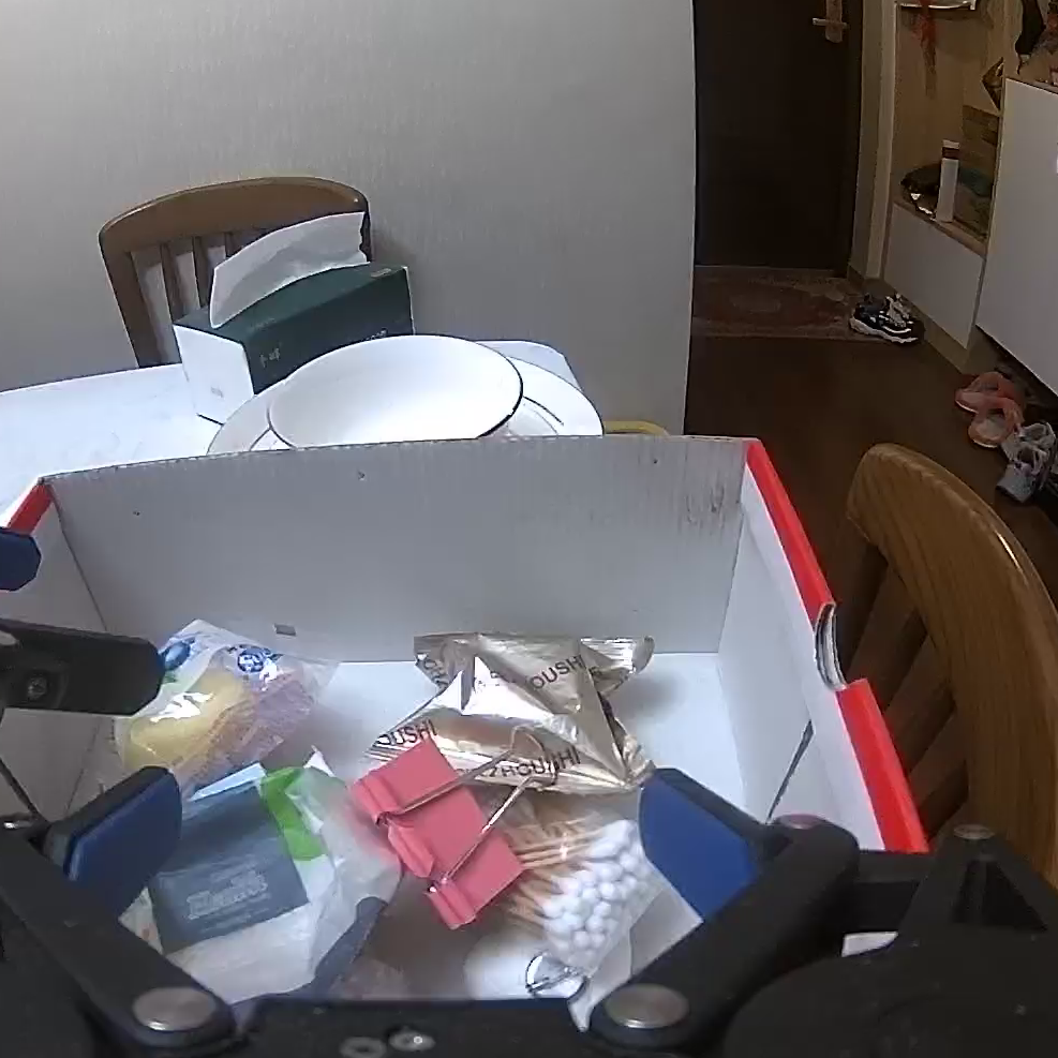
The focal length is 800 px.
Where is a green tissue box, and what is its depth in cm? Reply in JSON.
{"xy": [303, 327], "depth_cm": 48.9}
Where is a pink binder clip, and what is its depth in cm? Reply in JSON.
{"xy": [437, 842], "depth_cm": 21.9}
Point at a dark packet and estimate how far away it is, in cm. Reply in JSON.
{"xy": [228, 890], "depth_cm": 21.2}
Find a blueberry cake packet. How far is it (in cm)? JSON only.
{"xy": [218, 708], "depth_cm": 27.2}
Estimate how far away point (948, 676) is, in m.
0.35
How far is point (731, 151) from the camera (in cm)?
233.3
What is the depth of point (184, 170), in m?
1.08
